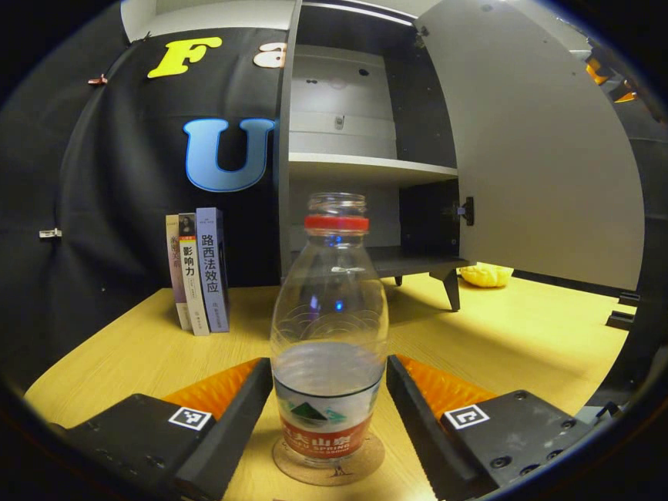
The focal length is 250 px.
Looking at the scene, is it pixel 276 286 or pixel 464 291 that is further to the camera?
pixel 276 286

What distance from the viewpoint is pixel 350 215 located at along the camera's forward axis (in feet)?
0.39

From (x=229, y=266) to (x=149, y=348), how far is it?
448 millimetres

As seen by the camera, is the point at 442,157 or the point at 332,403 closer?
the point at 332,403

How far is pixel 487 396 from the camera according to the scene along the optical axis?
0.08m

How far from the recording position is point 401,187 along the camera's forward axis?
615mm

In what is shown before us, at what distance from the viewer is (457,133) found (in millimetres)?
410

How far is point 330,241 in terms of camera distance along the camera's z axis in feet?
0.40

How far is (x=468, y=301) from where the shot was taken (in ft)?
1.75

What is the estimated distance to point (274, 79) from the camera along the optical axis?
2.271ft

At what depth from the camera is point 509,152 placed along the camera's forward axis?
30.2cm

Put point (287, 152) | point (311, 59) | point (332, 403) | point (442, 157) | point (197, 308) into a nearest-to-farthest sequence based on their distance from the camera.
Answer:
point (332, 403), point (287, 152), point (197, 308), point (442, 157), point (311, 59)

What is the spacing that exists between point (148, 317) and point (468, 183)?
2.445 feet

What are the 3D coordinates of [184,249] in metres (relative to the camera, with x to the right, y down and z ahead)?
(-0.254, -0.001, 0.365)

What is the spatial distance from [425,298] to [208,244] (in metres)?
0.51

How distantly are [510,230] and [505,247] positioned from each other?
0.113 ft

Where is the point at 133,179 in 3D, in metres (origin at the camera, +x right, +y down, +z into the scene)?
(-0.647, -0.255, 0.571)
